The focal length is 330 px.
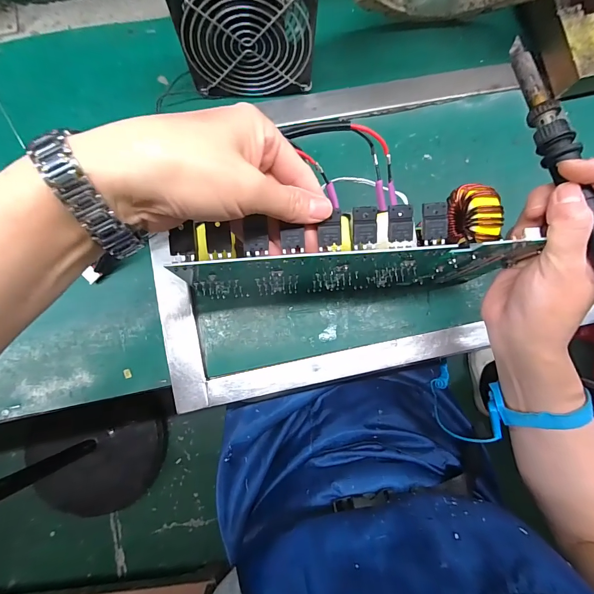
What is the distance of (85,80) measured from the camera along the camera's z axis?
1.164ft

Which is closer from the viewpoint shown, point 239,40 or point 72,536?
point 239,40

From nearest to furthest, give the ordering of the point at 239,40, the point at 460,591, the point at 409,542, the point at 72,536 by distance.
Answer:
the point at 460,591 → the point at 409,542 → the point at 239,40 → the point at 72,536

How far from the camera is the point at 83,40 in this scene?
1.189 ft

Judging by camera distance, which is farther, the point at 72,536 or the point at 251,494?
the point at 72,536

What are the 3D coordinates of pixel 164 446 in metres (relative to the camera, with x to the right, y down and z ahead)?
(-0.406, 0.460, 1.012)

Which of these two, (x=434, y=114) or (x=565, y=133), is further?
(x=434, y=114)

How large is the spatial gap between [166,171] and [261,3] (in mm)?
219

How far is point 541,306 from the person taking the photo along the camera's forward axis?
0.701 ft

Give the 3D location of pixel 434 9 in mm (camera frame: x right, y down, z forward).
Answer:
(149, -312, 358)

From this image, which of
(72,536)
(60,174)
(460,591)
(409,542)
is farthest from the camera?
(72,536)

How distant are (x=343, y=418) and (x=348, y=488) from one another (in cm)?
7.9

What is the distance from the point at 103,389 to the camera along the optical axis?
0.990ft

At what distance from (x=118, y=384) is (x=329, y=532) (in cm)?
21.7

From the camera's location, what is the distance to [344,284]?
324 mm

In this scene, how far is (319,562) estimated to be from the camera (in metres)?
0.212

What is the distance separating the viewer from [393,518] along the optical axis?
234 mm

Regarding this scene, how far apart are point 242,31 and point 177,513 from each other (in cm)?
117.8

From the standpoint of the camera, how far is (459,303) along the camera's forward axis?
1.092 feet

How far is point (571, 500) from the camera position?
276 mm

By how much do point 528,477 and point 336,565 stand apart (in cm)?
20.6

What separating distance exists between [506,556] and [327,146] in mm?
367

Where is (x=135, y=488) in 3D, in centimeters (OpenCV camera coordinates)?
(-48.5, 57.4, 98.8)
